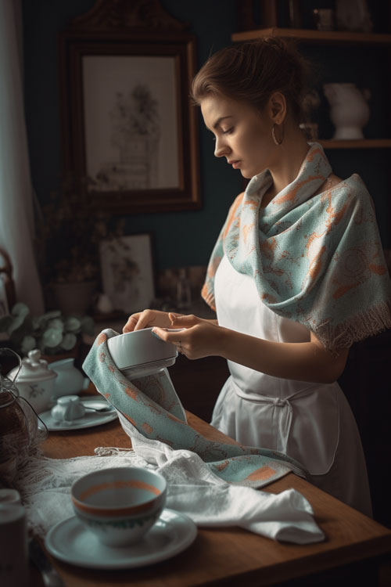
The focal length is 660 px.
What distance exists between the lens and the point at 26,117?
2846mm

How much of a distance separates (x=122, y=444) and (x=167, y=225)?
6.34 ft

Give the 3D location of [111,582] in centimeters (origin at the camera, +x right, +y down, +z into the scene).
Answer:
(-10, 36, 81)

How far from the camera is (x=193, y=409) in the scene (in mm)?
2617

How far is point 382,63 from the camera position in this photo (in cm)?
346

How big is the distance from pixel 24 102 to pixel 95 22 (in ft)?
1.53

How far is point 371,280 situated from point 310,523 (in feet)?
2.26

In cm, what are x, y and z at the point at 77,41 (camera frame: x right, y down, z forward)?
(-51, -110, 287)

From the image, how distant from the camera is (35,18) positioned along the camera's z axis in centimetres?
279

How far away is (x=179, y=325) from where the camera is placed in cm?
136

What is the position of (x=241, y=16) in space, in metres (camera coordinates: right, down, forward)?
(0.21, -1.30, 3.10)

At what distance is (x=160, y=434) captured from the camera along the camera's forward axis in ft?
3.85

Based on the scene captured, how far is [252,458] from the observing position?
1.17 metres

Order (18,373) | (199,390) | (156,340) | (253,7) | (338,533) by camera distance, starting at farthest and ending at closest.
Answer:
1. (253,7)
2. (199,390)
3. (18,373)
4. (156,340)
5. (338,533)

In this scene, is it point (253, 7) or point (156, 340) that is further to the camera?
point (253, 7)

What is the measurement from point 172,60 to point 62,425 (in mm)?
2115

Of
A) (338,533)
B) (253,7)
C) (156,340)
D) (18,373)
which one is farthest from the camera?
(253,7)

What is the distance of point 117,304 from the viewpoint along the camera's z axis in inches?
117

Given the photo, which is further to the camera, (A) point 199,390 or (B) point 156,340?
(A) point 199,390

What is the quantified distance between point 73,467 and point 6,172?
1808mm

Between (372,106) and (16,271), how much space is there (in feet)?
6.72

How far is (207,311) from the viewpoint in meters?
2.91

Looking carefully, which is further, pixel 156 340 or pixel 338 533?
pixel 156 340
